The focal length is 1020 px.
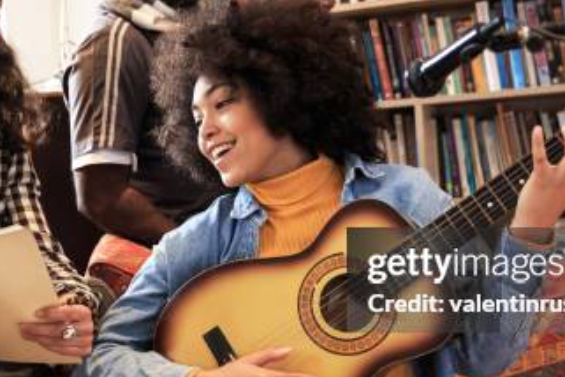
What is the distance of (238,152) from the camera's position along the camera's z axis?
4.91 ft

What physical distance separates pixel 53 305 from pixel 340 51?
0.59 m

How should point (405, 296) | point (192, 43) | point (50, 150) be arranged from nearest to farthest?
point (405, 296)
point (192, 43)
point (50, 150)

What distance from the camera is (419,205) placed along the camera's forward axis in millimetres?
1414

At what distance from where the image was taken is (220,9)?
160 centimetres

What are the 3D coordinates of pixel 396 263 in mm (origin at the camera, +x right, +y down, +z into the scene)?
(149, 97, 1336)

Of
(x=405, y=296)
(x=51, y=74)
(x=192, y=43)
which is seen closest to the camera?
(x=405, y=296)

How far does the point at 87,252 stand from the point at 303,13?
1.06 metres

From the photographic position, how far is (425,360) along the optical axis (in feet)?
4.45

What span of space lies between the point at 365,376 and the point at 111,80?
90cm

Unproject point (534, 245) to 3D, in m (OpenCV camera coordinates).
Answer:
(0.30, 0.07, 1.24)

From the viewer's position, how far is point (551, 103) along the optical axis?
3299mm

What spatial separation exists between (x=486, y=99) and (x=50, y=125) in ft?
4.81

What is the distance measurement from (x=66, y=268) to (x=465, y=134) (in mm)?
1926

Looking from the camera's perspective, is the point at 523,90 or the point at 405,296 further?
the point at 523,90

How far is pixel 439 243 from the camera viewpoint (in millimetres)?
1303

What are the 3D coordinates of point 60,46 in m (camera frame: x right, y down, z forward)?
(-0.84, -0.53, 3.80)

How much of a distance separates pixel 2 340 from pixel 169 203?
2.23ft

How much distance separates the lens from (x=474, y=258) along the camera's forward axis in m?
1.31

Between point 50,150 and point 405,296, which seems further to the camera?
point 50,150

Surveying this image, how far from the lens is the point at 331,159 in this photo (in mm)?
1536

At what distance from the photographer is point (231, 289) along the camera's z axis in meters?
1.41

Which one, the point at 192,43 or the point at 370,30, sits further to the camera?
the point at 370,30
